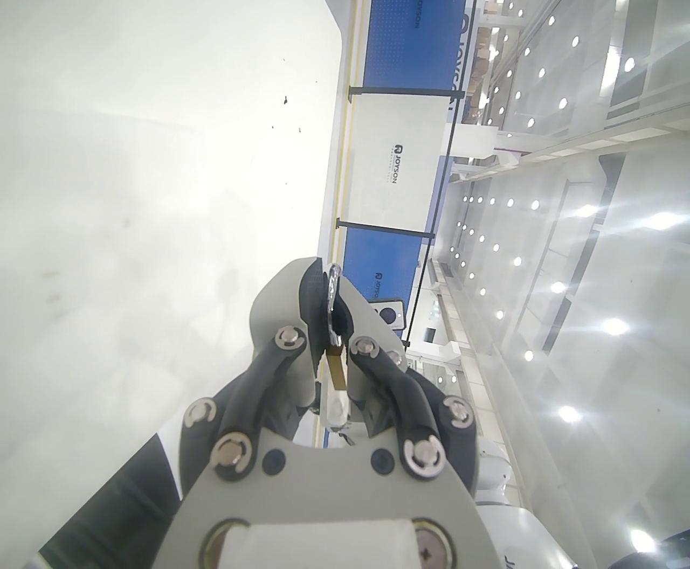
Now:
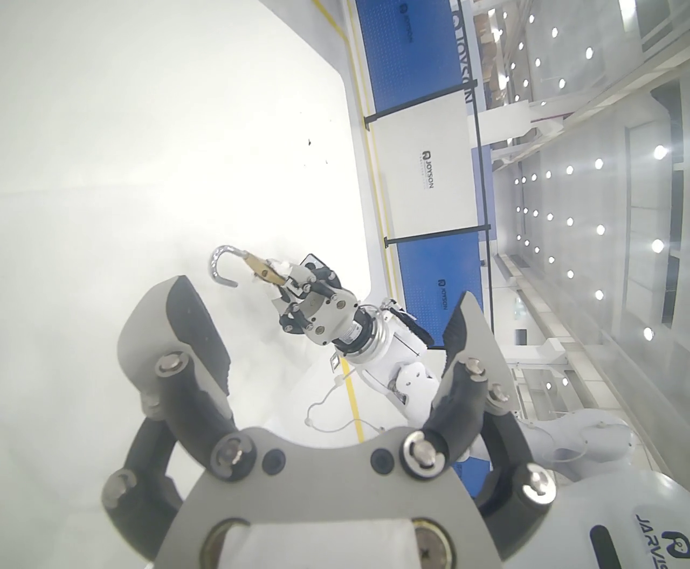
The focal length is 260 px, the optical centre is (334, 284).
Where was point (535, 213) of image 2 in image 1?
[471, 232]
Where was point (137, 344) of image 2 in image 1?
moved
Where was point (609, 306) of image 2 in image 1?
[505, 326]
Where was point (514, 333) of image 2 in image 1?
[425, 330]
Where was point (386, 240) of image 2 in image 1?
[338, 221]
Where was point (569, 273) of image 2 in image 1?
[482, 291]
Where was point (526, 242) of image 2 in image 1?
[456, 255]
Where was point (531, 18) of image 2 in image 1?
[527, 51]
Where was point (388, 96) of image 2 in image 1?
[379, 74]
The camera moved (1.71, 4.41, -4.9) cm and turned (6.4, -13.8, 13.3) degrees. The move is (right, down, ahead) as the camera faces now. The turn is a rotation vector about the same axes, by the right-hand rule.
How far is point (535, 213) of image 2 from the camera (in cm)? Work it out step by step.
Same point in image 1: (471, 232)
Lens distortion: too large to triangulate
Depth: about 547.2 cm
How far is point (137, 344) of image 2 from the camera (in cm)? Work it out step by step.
Same point in image 1: it moved, so can't triangulate
Depth: about 7.8 cm
